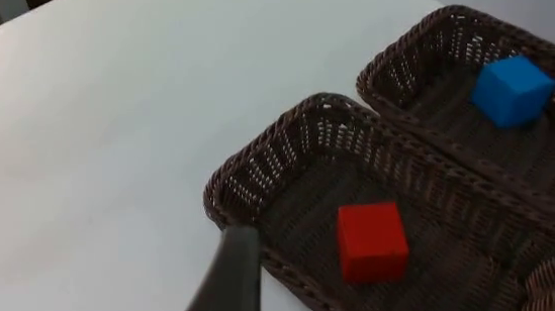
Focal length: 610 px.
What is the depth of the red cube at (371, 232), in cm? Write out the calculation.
Physical size: about 7.0 cm
Edge pixels: (369, 204), (376, 283)
Apparent size = sqrt((376 - 369)^2 + (283 - 204)^2) = 79 px
Depth = focal length * physical size / apparent size = 610 * 7.0 / 79 = 54.1 cm
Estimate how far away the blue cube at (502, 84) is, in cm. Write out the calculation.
Physical size: about 7.4 cm
Edge pixels: (481, 68), (540, 114)
Apparent size = sqrt((540 - 481)^2 + (114 - 68)^2) = 75 px
Depth = focal length * physical size / apparent size = 610 * 7.4 / 75 = 60.2 cm
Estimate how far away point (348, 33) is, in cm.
79.4
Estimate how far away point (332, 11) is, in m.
0.827
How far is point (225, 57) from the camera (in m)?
0.780
